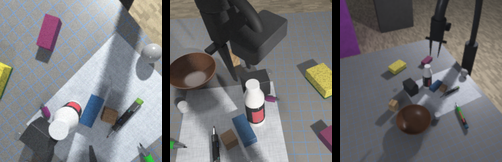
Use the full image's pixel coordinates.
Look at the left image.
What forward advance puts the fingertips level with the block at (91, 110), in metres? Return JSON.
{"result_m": 0.178}

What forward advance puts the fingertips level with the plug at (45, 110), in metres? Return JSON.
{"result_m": 0.200}

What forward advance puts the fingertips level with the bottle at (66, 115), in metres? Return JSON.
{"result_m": 0.090}

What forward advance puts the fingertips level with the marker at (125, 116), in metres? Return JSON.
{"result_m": 0.177}

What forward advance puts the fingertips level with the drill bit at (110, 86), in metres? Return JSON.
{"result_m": 0.199}

